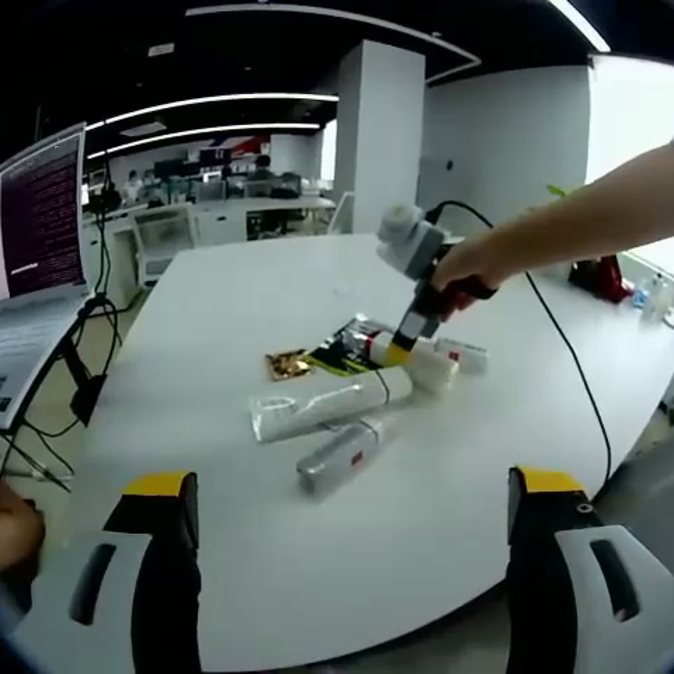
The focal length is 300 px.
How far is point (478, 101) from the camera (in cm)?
232.8
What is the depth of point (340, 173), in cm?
285.2
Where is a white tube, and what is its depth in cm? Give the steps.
Pixel: (308, 403)
Endpoints: (252, 419), (408, 380)
Size in the image = sqrt((408 - 252)**2 + (419 - 380)**2) = 161 px
Real size ~ 19.2 cm
Depth = focal length * real size / size in the image = 300 * 19.2 / 161 = 35.8 cm
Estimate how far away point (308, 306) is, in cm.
58.2
